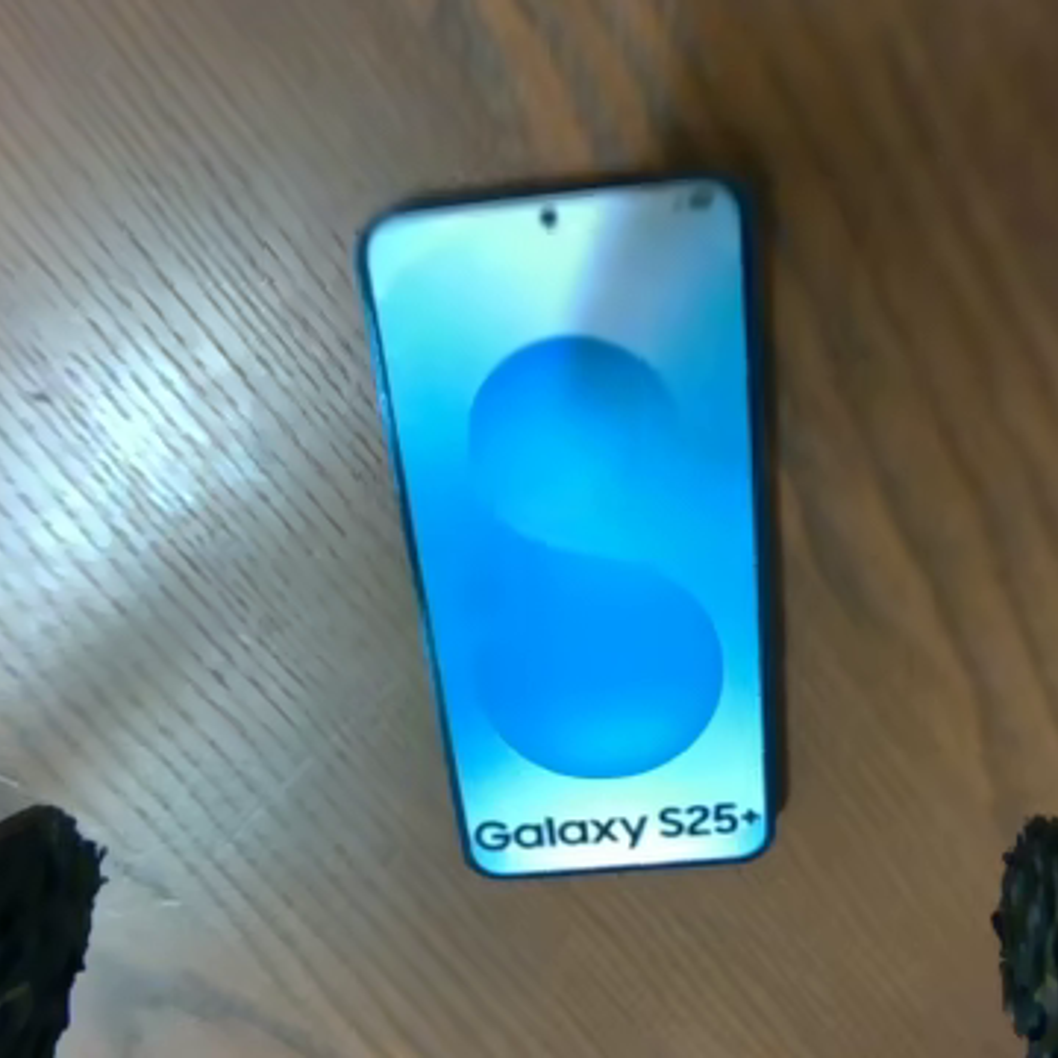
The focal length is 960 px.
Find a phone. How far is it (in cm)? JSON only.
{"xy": [562, 295], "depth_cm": 18.4}
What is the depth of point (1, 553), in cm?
21.0
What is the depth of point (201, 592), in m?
0.21
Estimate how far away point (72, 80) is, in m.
0.18
